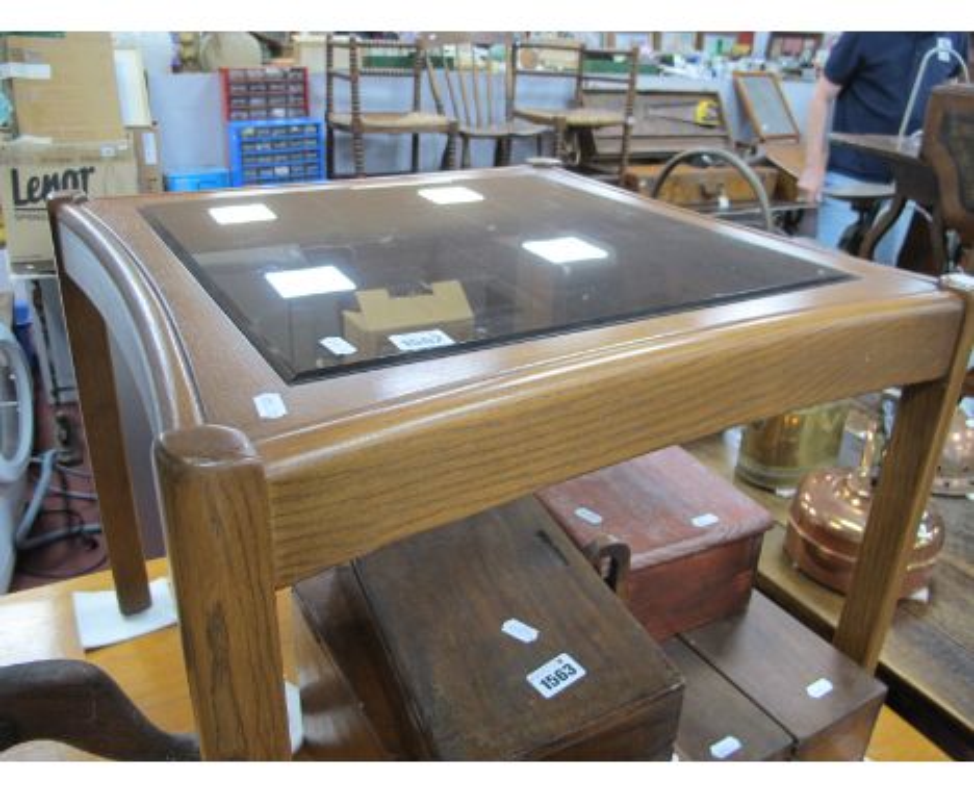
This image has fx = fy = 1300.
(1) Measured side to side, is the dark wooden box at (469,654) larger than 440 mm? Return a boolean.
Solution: false
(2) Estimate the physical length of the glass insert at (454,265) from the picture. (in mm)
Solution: Looks like 517 mm.
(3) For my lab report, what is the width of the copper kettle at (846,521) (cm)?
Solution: Something like 21.5 cm.
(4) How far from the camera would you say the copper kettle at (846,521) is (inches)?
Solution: Roughly 56.3 in from the viewpoint.
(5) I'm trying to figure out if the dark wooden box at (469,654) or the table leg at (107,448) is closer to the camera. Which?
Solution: It's the dark wooden box.
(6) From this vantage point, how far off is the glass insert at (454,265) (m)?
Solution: Looks like 1.011 m.
